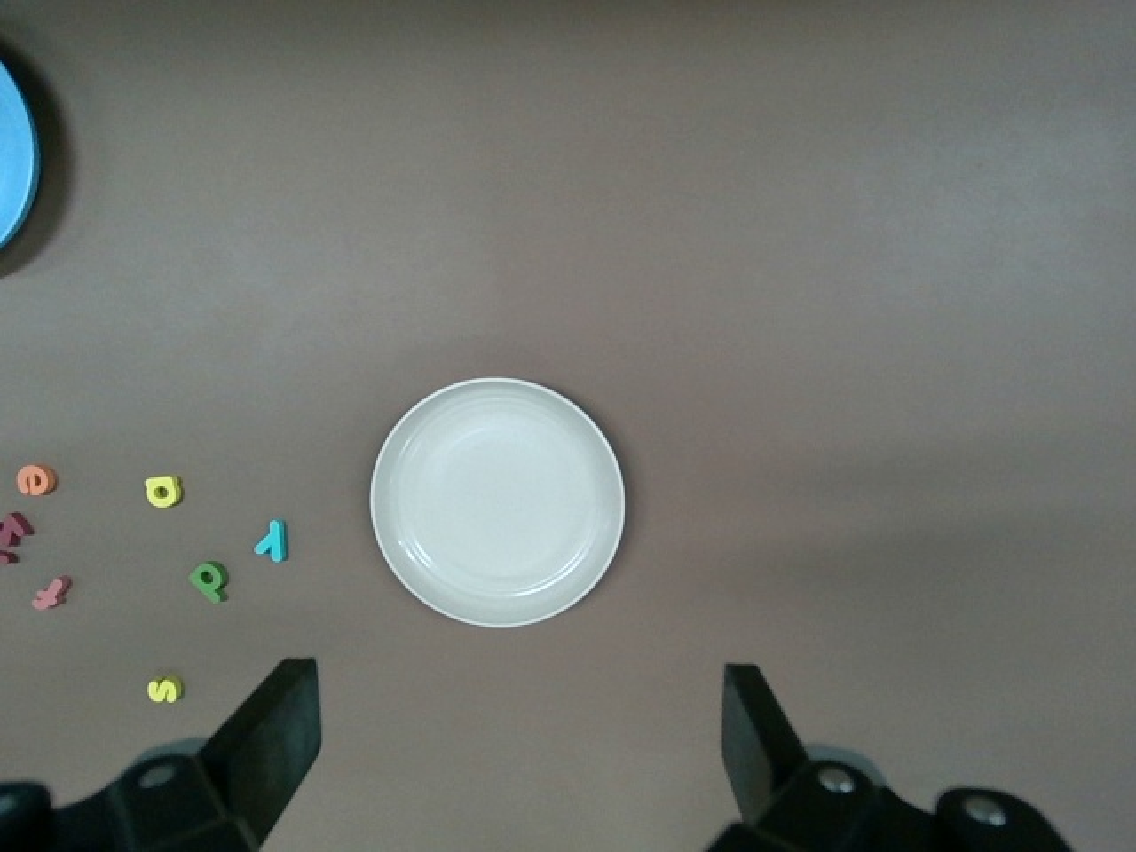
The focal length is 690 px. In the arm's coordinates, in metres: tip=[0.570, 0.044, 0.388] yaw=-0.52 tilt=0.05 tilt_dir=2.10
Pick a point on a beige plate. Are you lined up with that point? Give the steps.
Beige plate: at (497, 501)
Spot straight below the gripper: (573, 459)
Offset right in the picture ~ -0.061 m
Offset up in the picture ~ -0.035 m
Picture right, in the arm's axes = (cos(yaw), sin(yaw)) = (cos(-0.52), sin(-0.52)) = (0.868, -0.497)
Picture up, in the arm's axes = (-sin(yaw), cos(yaw)) = (0.497, 0.868)
Move = offset right * picture right + offset up * picture up = -0.061 * (0.868, -0.497) + (-0.035) * (0.497, 0.868) = (-0.070, 0.000) m
Goal = tip + move = (0.570, 0.044) + (-0.070, 0.000) = (0.500, 0.044) m
Distance to move = sqrt((-0.070)**2 + 0.000**2) = 0.070 m
Lined up (within 0.02 m)? 0.070 >= 0.02, so no
